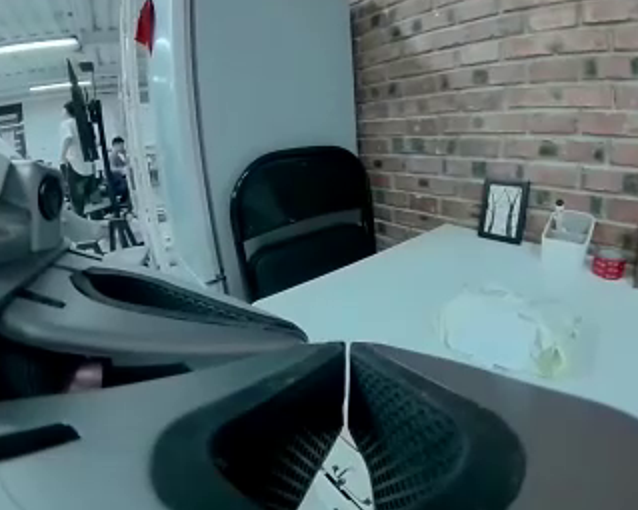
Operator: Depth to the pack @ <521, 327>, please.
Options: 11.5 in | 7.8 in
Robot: 11.5 in
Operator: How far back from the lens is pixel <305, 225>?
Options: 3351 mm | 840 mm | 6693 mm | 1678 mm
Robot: 840 mm
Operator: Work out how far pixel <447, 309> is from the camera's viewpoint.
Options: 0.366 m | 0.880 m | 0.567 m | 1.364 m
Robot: 0.366 m
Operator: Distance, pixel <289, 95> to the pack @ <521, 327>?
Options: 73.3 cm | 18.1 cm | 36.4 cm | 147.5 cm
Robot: 73.3 cm
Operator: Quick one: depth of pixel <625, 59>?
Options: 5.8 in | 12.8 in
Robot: 12.8 in
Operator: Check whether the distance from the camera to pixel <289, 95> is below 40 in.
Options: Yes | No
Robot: Yes
